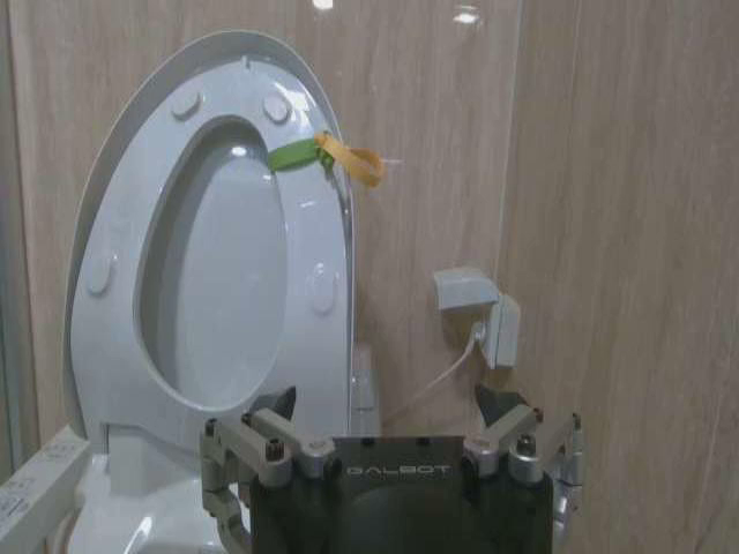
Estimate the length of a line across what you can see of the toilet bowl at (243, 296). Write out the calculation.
Physical span ≈ 37.8 cm
Endpoints: (69, 287), (353, 302)
Span in pixels = √((353 − 69)² + (302 − 287)²) = 284 px
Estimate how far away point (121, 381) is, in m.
0.50
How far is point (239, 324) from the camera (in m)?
0.56
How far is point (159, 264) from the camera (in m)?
0.52
